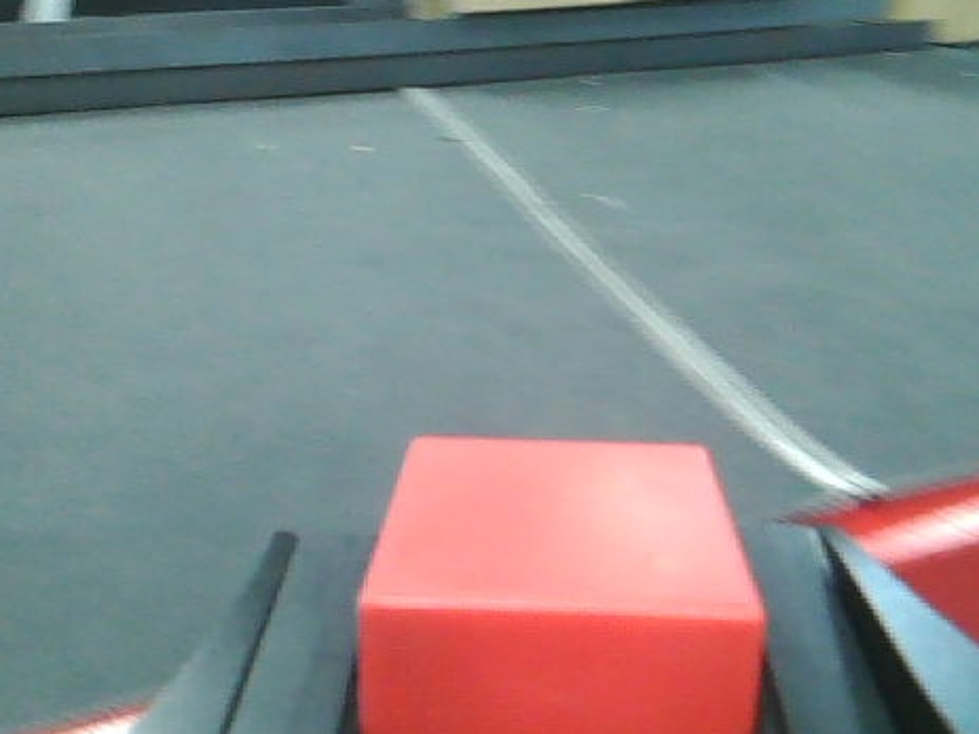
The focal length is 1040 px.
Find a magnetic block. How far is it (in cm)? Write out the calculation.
Location: (561, 635)
Endpoints: (357, 645), (763, 653)
Span in the image = √((763 - 357)² + (653 - 645)²) = 406 px
Actual span ≈ 3.4 cm
Depth = focal length · actual span / span in the image = 1040 · 3.4 / 406 = 8.7 cm
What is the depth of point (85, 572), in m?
0.48
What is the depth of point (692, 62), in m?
1.35
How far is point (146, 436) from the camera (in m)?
0.58
